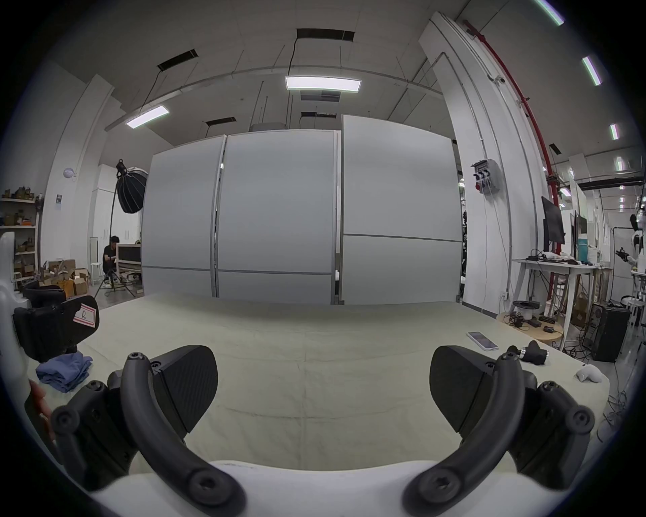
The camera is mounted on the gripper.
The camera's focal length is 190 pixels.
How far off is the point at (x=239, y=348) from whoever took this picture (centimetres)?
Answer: 54.3 cm.
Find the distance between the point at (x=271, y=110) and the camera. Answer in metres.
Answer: 5.136 m.
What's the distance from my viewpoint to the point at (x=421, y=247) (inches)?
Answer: 59.5 in.
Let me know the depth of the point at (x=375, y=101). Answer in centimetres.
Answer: 470.3 cm.
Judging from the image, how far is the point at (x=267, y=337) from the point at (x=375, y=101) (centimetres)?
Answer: 700.8 cm.
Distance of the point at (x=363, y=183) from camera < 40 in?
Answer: No.
